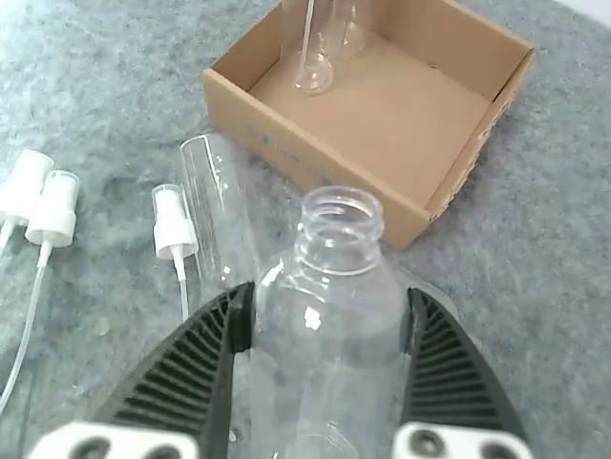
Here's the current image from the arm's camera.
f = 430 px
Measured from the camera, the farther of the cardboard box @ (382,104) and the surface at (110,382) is the cardboard box @ (382,104).
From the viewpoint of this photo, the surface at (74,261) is 25 cm away.
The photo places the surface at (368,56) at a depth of 33 cm.
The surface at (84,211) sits 26 cm from the camera.
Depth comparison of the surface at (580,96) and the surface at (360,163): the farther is the surface at (580,96).
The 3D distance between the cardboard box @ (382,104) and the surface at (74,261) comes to 23 cm.
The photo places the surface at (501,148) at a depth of 32 cm.
